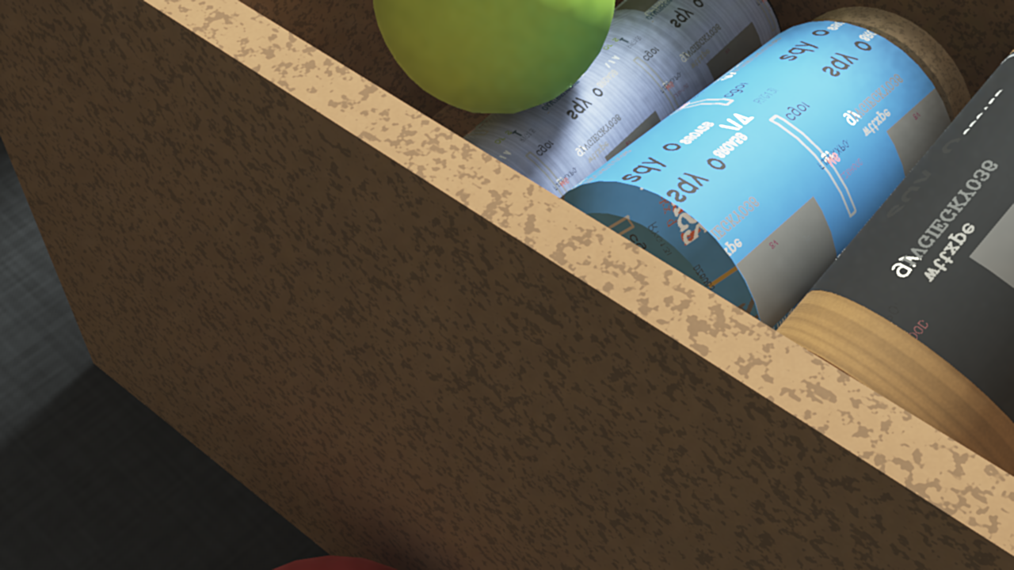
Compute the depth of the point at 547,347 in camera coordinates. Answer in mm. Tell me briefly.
I'd say 290 millimetres.

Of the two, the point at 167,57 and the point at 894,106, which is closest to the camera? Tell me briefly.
I'd say the point at 167,57.

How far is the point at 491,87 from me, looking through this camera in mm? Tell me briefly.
Close to 425 millimetres.

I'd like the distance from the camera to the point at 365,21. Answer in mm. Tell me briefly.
Its depth is about 527 millimetres.

